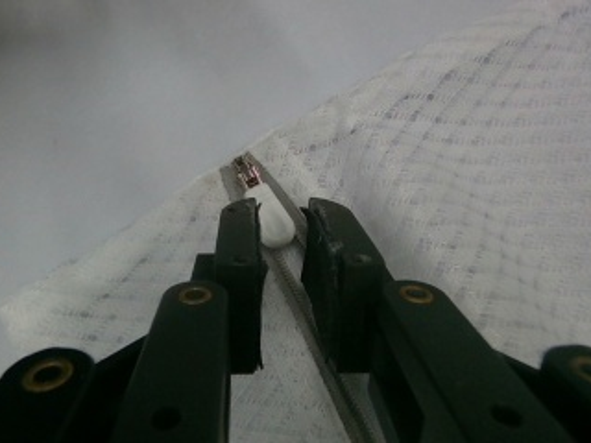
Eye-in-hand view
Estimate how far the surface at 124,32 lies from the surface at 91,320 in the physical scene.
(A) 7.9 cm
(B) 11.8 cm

B

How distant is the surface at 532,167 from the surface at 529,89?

2.6 cm

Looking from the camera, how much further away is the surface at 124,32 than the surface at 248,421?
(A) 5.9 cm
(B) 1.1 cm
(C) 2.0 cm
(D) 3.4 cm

A

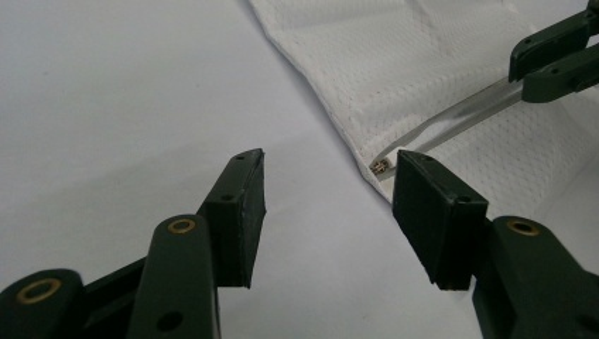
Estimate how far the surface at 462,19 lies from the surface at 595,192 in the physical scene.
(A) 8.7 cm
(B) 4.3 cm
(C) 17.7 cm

C

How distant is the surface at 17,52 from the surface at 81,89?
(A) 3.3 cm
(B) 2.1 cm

A

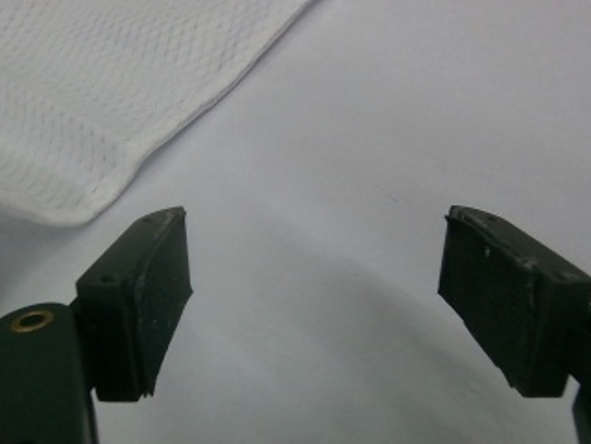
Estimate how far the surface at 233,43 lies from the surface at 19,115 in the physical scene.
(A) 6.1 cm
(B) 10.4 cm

B

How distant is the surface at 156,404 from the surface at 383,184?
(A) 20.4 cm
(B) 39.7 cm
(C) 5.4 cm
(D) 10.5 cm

D

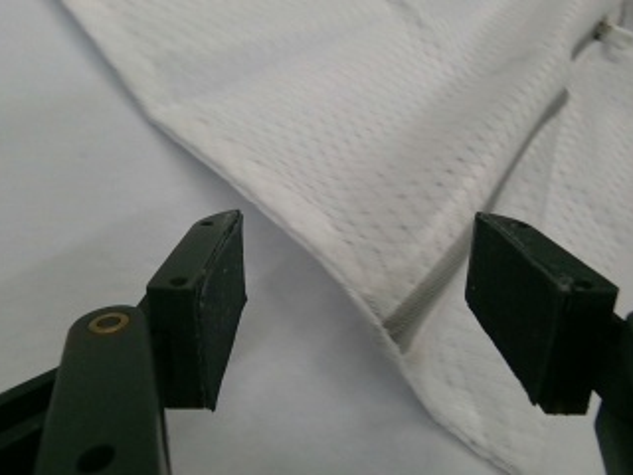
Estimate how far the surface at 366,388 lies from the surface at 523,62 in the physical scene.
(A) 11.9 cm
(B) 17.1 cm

B

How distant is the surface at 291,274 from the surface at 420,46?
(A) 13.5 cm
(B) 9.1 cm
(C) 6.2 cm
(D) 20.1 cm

A

